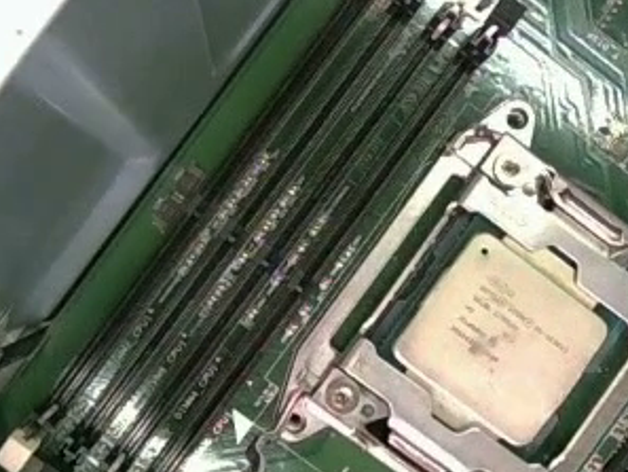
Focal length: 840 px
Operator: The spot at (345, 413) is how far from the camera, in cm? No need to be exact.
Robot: 21
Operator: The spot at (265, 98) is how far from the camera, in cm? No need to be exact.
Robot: 21
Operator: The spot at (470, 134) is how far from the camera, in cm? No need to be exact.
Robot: 21
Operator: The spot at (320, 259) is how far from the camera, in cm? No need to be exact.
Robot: 21
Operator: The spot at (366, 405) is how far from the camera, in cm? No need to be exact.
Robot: 21
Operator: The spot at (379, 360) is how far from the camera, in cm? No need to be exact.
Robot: 21
